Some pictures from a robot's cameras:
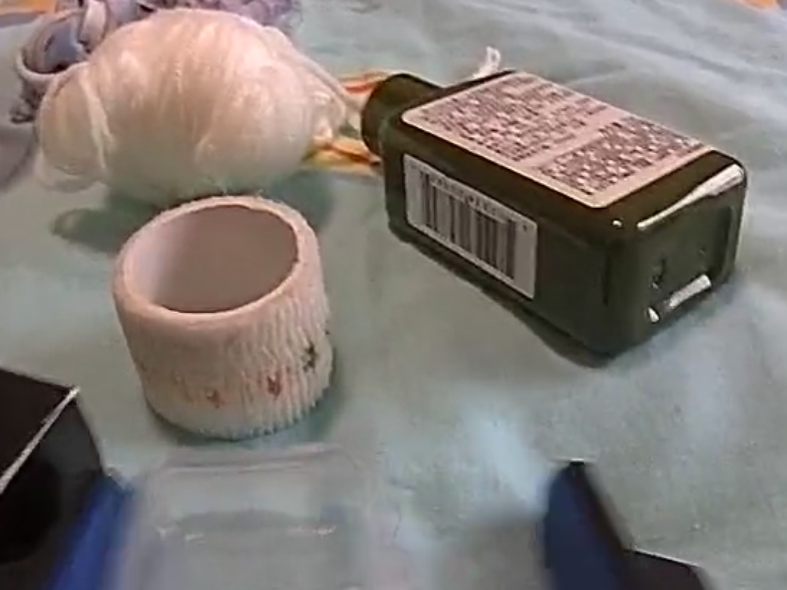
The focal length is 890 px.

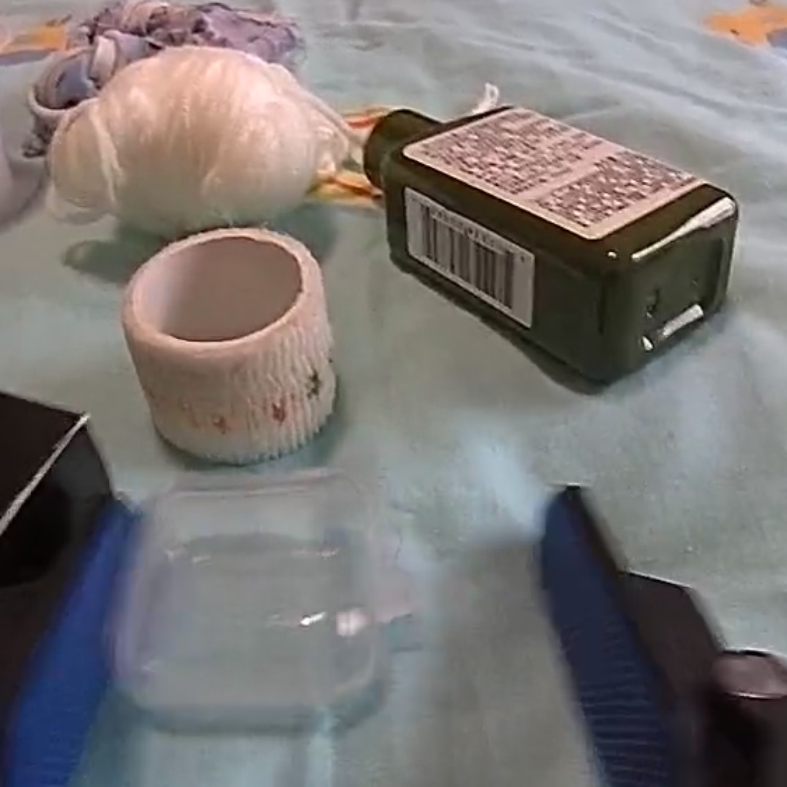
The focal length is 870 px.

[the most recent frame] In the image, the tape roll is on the left.
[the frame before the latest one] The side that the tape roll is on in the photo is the left.
